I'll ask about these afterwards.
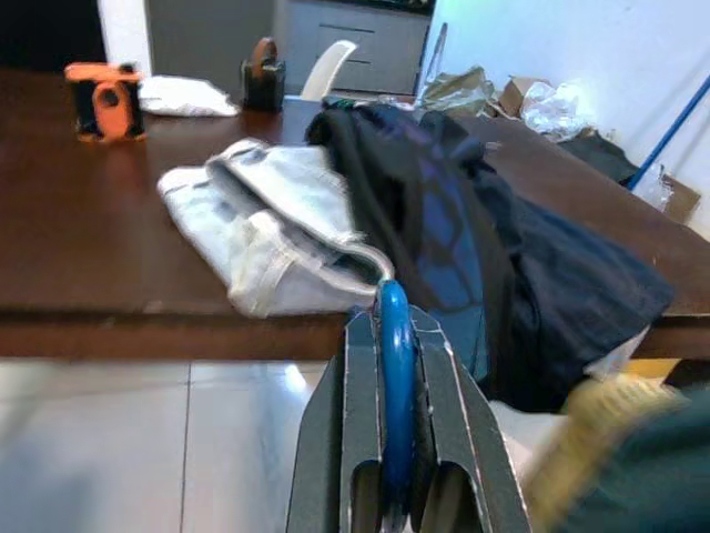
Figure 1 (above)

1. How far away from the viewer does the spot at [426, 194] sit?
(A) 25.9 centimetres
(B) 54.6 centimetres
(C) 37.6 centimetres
(C) 37.6 centimetres
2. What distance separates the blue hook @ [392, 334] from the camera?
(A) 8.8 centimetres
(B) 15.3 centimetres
(A) 8.8 centimetres
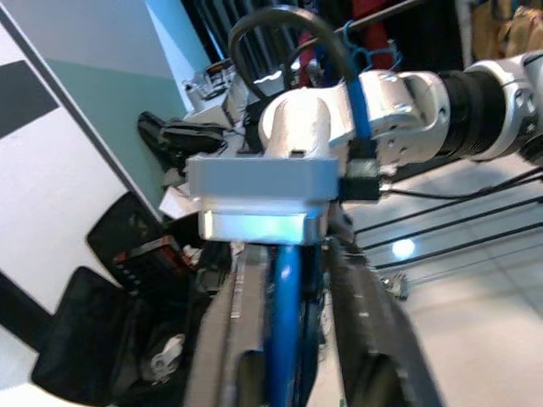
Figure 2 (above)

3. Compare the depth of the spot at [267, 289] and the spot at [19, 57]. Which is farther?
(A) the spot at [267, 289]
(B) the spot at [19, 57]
(B) the spot at [19, 57]
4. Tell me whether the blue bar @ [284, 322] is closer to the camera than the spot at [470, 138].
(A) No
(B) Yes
(B) Yes
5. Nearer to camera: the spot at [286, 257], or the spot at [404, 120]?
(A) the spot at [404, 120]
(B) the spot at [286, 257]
(B) the spot at [286, 257]
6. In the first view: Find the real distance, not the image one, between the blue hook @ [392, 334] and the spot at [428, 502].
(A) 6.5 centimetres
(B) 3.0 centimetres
(B) 3.0 centimetres
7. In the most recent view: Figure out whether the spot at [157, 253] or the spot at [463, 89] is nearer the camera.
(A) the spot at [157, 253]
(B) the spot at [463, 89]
(B) the spot at [463, 89]
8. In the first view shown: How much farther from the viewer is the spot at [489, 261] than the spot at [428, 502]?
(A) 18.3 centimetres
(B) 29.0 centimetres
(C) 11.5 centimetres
(B) 29.0 centimetres
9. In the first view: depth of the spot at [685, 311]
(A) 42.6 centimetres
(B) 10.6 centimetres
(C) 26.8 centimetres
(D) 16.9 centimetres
(A) 42.6 centimetres
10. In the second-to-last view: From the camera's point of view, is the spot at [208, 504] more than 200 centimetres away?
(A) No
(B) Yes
(A) No
